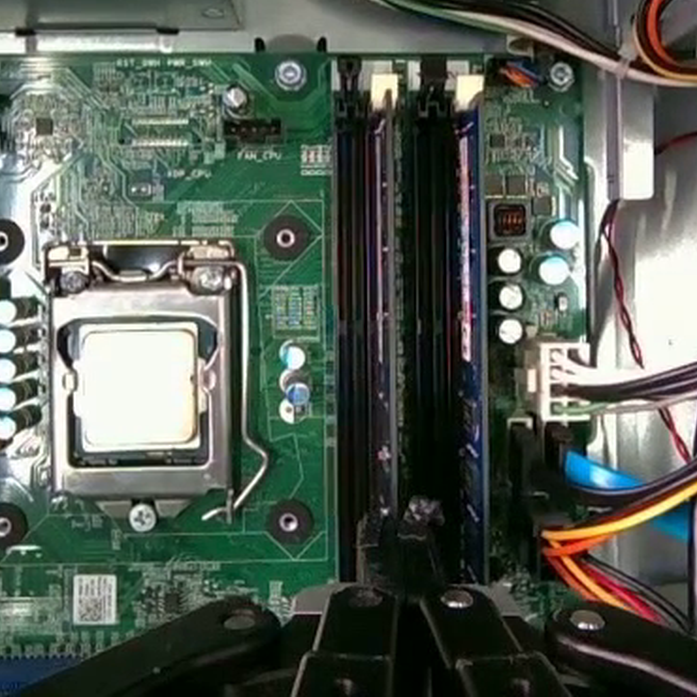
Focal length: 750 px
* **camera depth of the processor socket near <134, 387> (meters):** 0.19
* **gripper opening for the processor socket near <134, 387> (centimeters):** 5
